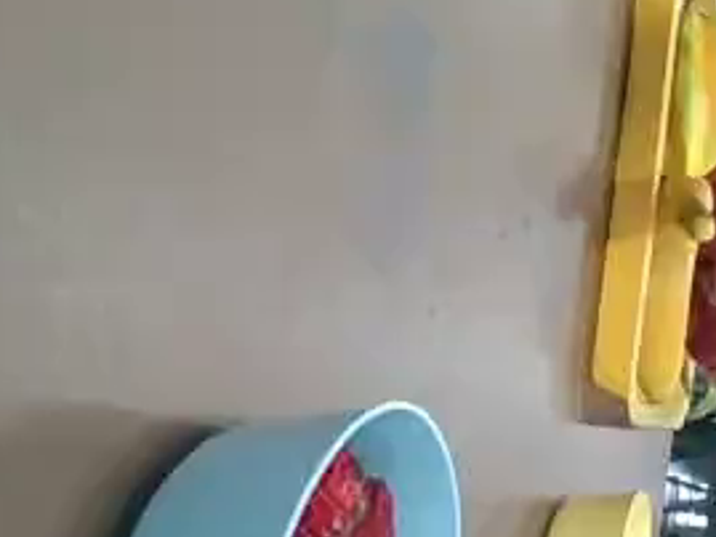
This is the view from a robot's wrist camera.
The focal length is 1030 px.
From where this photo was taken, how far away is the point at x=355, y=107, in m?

0.329 m

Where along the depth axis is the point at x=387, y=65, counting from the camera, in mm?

349 mm

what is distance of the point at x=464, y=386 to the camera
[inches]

17.0 in

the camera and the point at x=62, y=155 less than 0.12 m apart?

no

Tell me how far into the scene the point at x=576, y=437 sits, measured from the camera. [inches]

24.3 in

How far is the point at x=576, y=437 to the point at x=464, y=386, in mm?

212 mm

